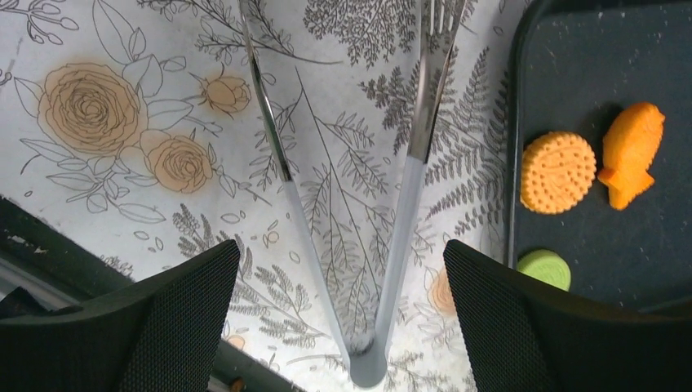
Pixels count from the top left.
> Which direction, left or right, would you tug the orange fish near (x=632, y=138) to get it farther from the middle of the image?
right
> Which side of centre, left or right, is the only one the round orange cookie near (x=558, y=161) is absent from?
left
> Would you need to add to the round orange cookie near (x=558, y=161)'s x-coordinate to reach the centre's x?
no
